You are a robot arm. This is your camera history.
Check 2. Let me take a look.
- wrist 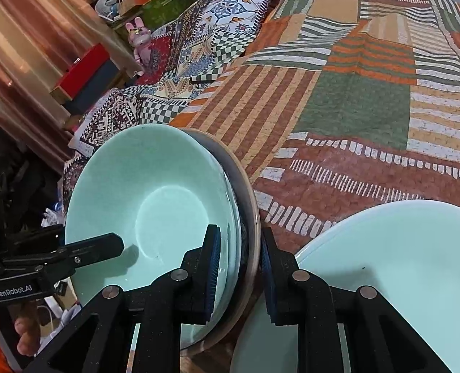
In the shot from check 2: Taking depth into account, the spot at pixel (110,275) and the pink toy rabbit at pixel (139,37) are 34.3 in apart.
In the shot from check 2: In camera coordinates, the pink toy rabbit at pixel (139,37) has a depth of 26.6 in.
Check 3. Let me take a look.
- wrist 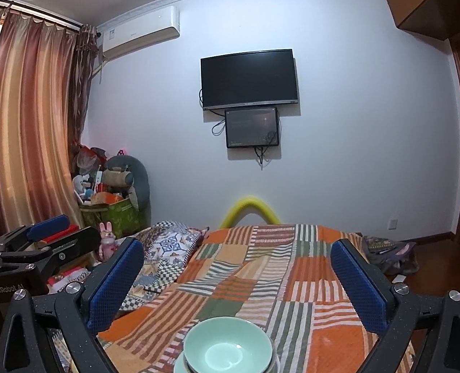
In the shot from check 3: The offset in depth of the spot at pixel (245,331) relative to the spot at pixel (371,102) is -42.1 in.
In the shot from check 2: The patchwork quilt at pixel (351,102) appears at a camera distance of 7.2 in.
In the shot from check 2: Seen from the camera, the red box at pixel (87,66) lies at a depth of 26.6 in.
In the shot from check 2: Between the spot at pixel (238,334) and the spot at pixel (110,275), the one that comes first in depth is the spot at pixel (238,334).
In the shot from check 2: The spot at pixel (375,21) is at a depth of 10.0 in.
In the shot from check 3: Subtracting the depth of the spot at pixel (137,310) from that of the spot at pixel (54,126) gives 34.7 in.
